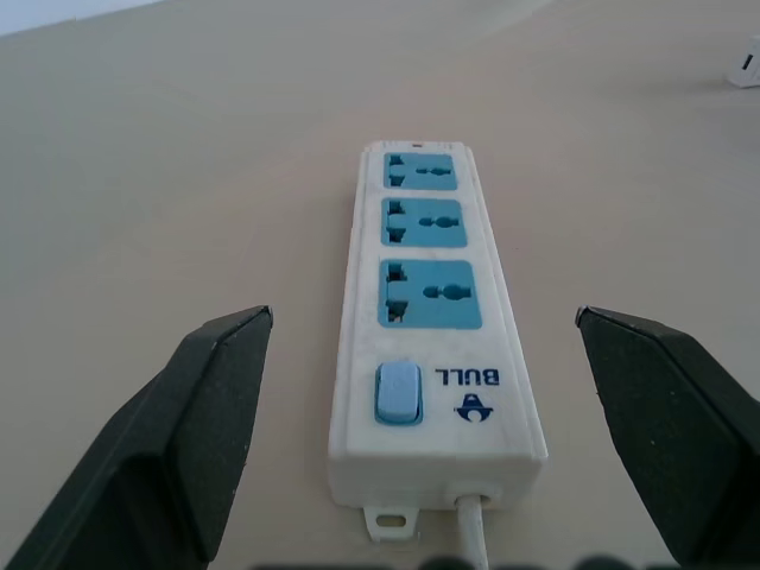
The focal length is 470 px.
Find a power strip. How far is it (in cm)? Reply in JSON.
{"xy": [436, 426], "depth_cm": 11.9}
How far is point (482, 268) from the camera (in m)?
0.166
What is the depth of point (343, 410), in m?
0.123
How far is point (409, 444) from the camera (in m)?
0.116
